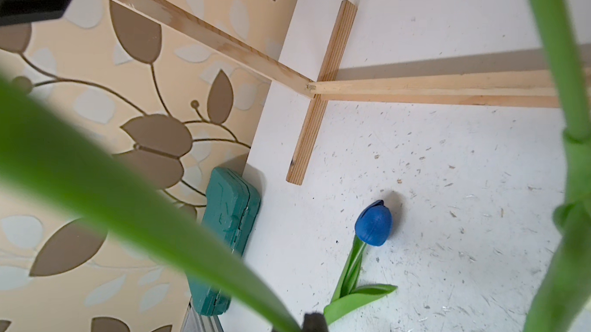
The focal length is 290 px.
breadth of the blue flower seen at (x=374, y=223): 3.2 cm
